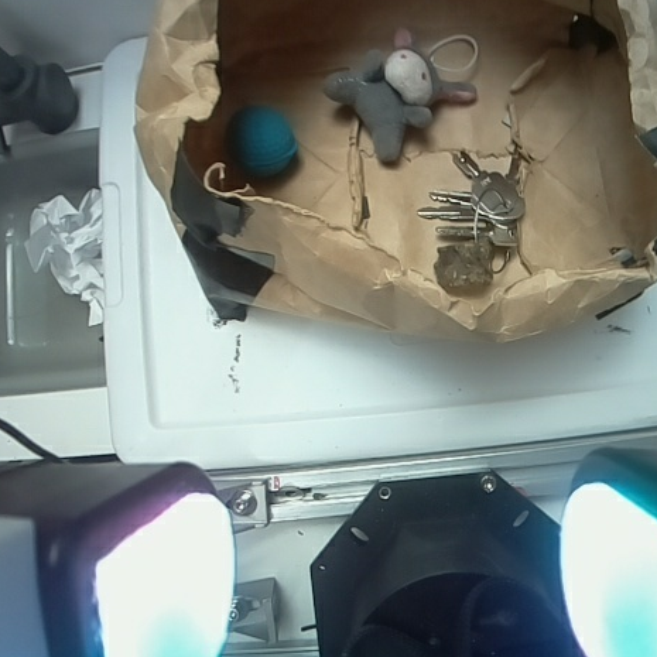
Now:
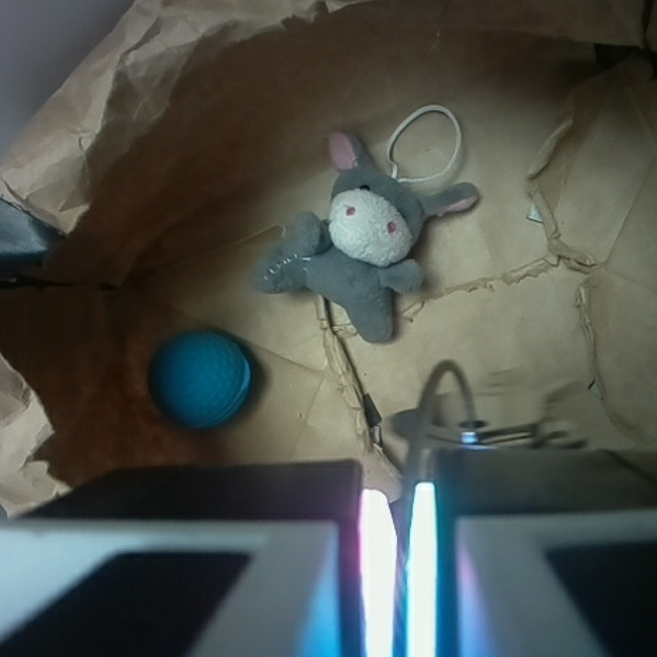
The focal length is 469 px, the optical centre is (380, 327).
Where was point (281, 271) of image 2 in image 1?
[345, 84]
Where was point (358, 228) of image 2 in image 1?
[405, 65]
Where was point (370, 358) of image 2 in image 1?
[375, 174]
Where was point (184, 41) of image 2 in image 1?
out of view
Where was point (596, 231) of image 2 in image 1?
[542, 141]
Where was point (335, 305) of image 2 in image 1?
[364, 132]
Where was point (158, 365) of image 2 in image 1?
[239, 115]
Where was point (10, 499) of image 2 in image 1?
[174, 82]
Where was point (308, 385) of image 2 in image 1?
[328, 178]
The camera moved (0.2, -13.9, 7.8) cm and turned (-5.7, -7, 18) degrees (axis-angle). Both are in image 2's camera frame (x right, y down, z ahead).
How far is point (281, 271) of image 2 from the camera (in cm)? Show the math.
Same point in image 1: (345, 84)
Lens distortion: small
Without the rotation = (345, 84) rotated by (5.7, 7, -18) degrees = (317, 41)
Shift in y = 41 - 271 = -230 px
Pixels from centre = 41 - 327 = -286 px
Depth = (focal length × move down - pixels from centre × move ahead) / shift = (469 × (-13.9) - (-286) × 7.8) / (-230) = (-6519.1 - (-2230.8)) / (-230) = -4288.3 / (-230) = 18.6 cm
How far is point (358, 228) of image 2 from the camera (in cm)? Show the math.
Same point in image 1: (405, 65)
Lens distortion: small
Without the rotation = (405, 65) rotated by (5.7, 7, -18) degrees = (370, -4)
Shift in y = -4 - 228 = -232 px
Pixels from centre = -4 - 327 = -331 px
Depth = (focal length × move down - pixels from centre × move ahead) / shift = (469 × (-13.9) - (-331) × 7.8) / (-232) = (-6519.1 - (-2581.8)) / (-232) = -3937.3 / (-232) = 17.0 cm
